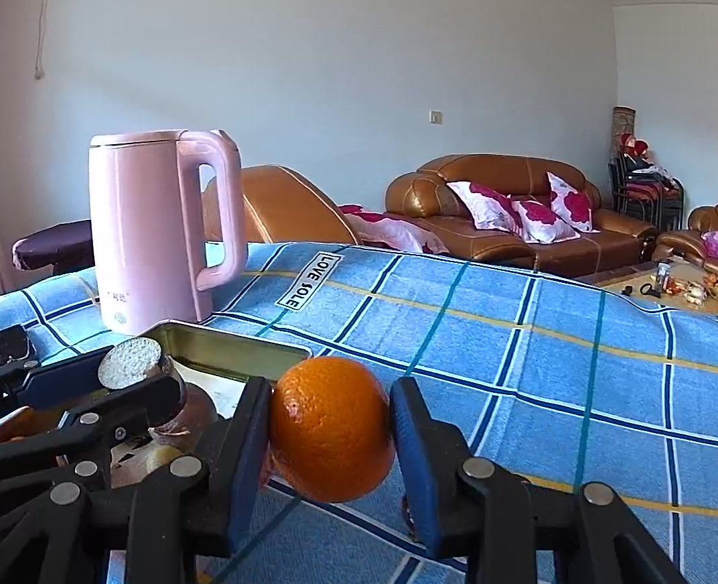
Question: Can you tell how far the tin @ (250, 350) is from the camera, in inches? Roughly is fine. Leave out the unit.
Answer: 12

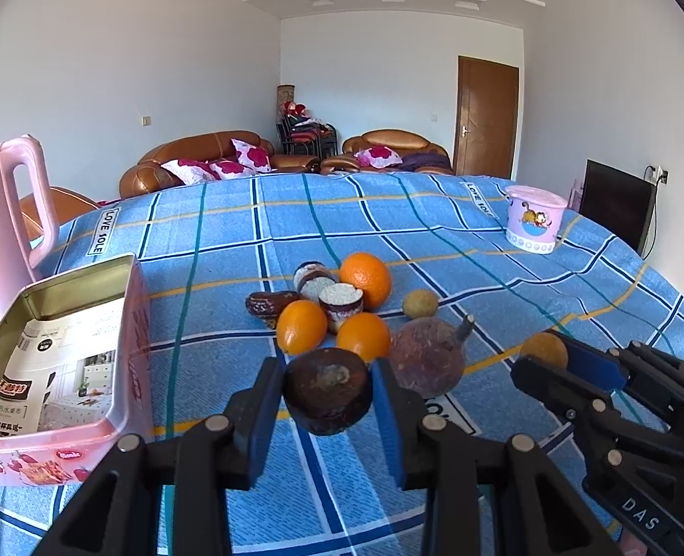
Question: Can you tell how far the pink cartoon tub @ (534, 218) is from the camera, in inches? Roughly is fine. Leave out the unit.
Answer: 14

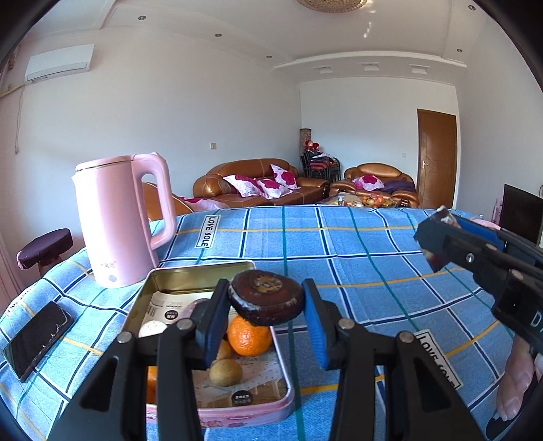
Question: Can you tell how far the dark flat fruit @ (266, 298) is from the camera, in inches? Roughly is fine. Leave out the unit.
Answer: 4

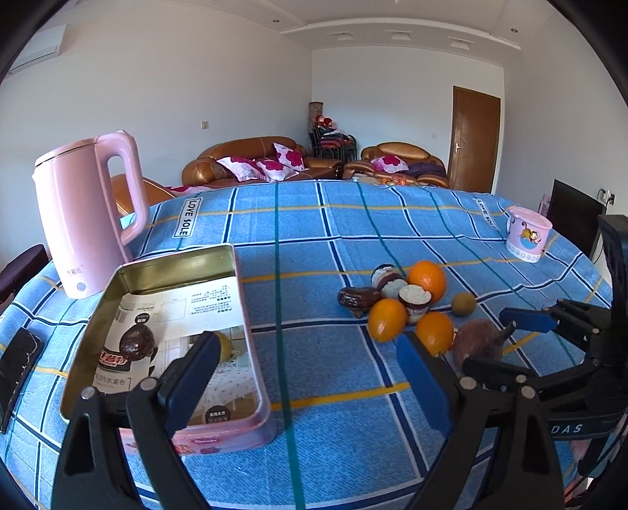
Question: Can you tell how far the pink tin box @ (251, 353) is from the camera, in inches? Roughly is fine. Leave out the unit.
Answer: 5

